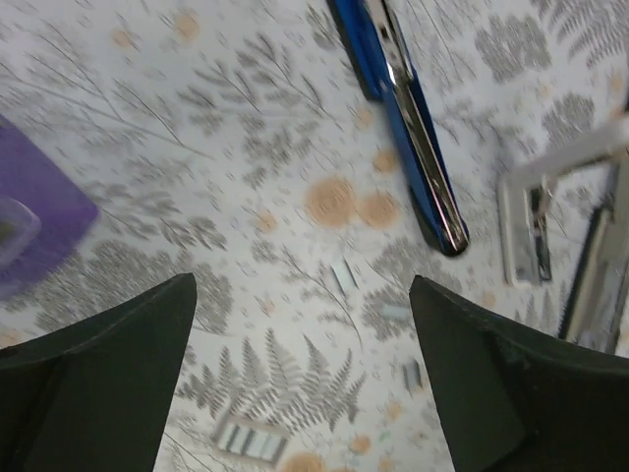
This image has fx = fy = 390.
For alignment with the purple block @ column 31, row 181, what lateral step should the arm take in millimeters? No need to be exact. Write numbers in words. Answer: Left one hundred fifty-one millimetres.
Going 56 millimetres along the direction the fingers point: short of the purple block @ column 31, row 181 still? Answer: Yep.
